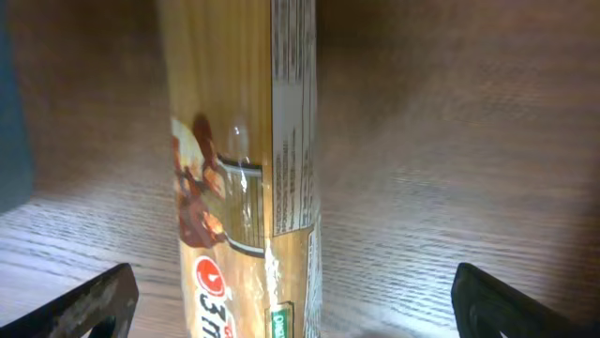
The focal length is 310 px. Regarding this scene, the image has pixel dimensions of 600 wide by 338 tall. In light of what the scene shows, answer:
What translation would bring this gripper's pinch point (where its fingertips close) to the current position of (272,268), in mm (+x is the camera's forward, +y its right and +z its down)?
(7, -8, -1)

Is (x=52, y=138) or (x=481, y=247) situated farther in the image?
(x=52, y=138)

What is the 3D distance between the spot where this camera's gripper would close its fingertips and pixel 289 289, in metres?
0.015

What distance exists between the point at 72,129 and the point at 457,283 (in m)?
0.195

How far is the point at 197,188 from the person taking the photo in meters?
0.113

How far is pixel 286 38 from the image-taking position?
8.3 centimetres

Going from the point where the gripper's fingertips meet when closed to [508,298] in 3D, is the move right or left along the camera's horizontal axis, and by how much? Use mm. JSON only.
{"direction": "right", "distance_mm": 49}

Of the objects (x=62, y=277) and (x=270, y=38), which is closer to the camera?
(x=270, y=38)

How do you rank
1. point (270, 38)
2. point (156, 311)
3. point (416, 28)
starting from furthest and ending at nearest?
point (156, 311) → point (416, 28) → point (270, 38)

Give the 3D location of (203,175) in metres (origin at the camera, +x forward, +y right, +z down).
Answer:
(0.108, -0.033, 0.003)

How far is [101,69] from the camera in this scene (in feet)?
0.507

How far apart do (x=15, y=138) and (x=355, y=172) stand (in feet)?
0.610

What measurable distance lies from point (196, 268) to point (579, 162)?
17.2 cm

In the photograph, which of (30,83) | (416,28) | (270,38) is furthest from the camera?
(30,83)

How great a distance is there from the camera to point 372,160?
0.474 feet

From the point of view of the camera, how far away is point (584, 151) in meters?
0.129

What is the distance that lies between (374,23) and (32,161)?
0.202 metres

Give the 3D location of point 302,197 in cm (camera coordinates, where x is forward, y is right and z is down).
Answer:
(9.7, 0.2, 0.9)

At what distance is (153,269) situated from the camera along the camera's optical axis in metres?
0.182

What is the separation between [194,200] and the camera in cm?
11.6

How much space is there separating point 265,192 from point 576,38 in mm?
136

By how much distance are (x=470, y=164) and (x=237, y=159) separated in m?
0.107

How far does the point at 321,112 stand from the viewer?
5.62 inches

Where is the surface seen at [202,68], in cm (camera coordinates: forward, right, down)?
(9.7, -3.0, -3.2)

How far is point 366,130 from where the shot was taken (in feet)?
0.465

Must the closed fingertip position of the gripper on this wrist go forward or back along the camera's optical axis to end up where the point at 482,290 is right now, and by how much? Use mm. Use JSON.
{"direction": "back", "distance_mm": 20}
